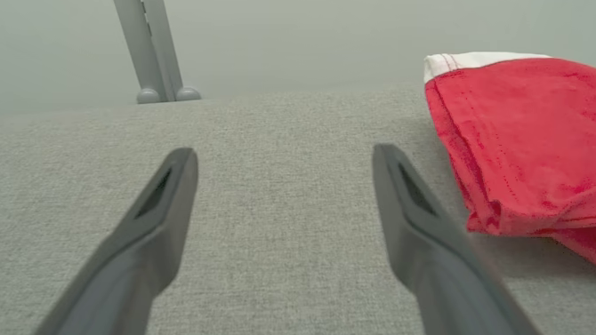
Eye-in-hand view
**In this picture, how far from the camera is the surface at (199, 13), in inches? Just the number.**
24.7

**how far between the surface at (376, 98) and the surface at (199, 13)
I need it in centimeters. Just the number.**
37.0

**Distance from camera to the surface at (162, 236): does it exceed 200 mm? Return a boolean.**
False

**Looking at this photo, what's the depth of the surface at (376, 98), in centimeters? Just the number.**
37.6

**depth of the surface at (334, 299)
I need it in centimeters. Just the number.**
21.4

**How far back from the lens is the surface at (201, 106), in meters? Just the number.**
0.391

